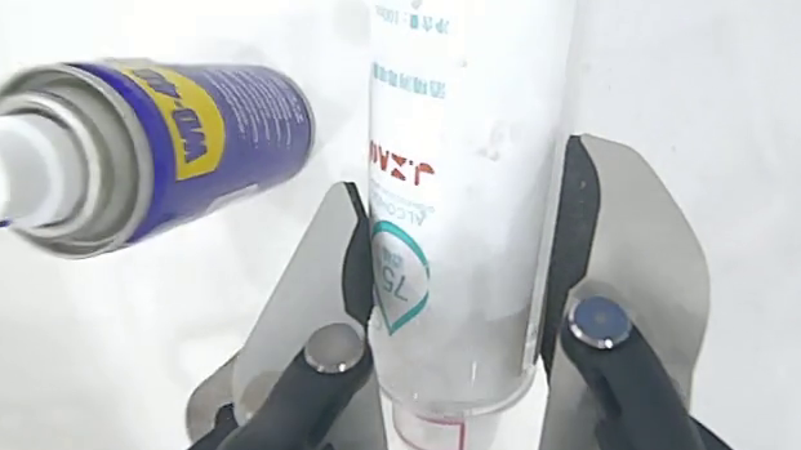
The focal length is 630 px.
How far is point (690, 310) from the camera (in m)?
0.093
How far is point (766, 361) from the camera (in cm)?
77.1
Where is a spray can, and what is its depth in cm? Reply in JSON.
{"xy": [89, 157], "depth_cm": 12.6}
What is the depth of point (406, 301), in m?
0.106
